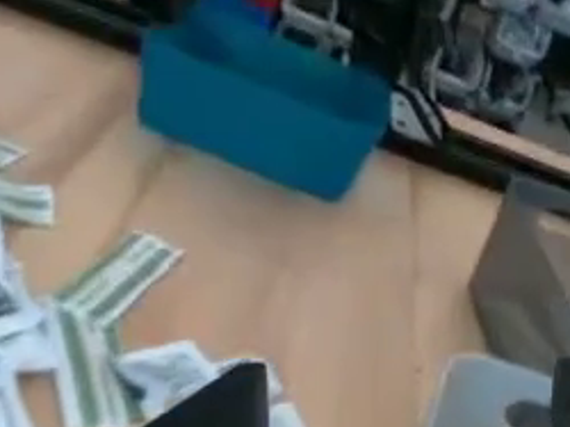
Q1. The blue bin @ (249, 99) — how wide is it in reality? Round it. Use a full sentence.
A1. From the image, the width of the blue bin @ (249, 99) is estimated at 18 centimeters.

Q2. Compute the depth of the blue bin @ (249, 99) in camera coordinates. Round it. Use a full sentence.
A2. Measured from the camera, the blue bin @ (249, 99) is 53 centimeters away.

